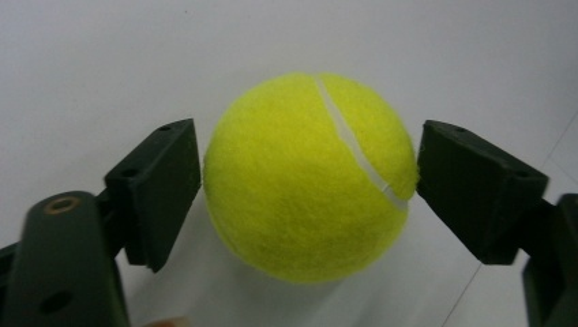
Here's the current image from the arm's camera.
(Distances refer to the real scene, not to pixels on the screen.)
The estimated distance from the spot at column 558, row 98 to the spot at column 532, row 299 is 19 cm.
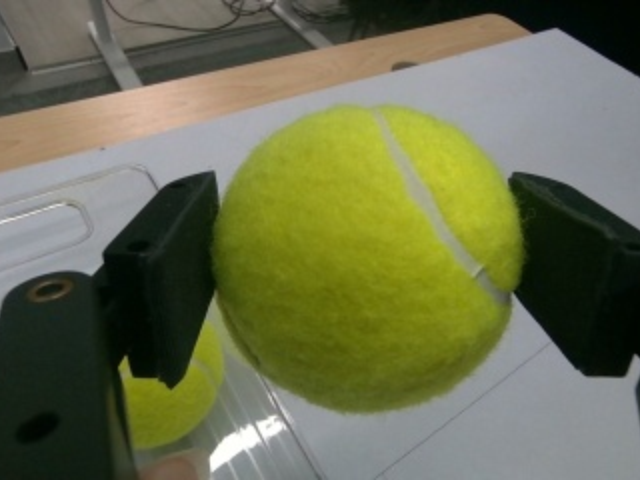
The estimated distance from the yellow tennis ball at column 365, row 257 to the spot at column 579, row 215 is 4 cm.
